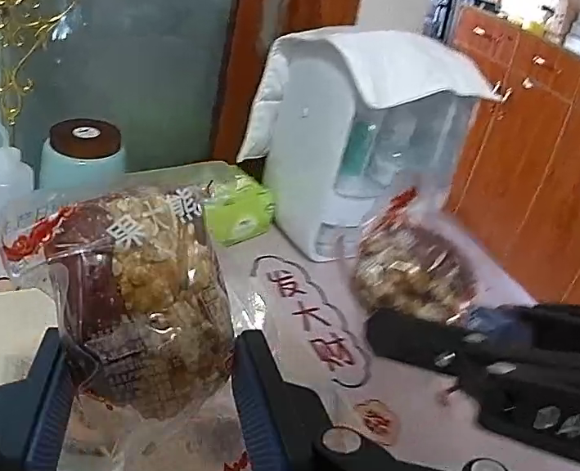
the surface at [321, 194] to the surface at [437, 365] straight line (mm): 453
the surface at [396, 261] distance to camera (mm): 186
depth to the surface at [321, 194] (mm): 611
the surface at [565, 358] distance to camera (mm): 136
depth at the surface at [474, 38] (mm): 2091
